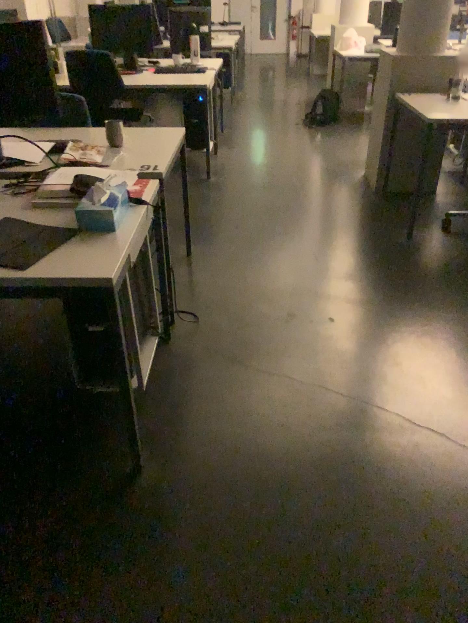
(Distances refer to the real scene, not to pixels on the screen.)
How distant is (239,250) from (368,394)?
55.6 inches

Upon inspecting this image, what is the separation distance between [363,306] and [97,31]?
3.40 meters

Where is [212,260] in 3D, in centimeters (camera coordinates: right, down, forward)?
(-12, -26, 306)

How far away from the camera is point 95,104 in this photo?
3.90 m

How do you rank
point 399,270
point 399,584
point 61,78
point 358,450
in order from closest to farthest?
1. point 399,584
2. point 358,450
3. point 399,270
4. point 61,78

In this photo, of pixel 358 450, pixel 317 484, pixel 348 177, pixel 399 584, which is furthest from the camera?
pixel 348 177

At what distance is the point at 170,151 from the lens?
239cm

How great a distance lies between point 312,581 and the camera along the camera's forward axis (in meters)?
1.38

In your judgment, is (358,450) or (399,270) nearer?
(358,450)

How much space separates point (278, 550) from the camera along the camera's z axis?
146cm

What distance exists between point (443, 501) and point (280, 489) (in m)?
0.50

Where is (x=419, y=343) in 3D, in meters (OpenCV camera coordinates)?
(0.83, 0.17, 2.31)

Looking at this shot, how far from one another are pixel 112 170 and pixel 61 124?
849 mm

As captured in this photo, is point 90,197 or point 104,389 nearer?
point 90,197

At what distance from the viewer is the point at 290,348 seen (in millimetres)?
2295

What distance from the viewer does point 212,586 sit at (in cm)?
137

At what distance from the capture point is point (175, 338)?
7.79 feet

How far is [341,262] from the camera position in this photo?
3.00m

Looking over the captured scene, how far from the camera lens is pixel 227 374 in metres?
2.14

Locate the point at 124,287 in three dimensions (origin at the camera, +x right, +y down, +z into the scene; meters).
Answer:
(-0.33, -0.05, 1.60)

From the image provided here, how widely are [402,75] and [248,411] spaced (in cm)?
292

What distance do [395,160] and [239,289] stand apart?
192cm

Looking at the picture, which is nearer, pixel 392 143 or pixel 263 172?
pixel 392 143
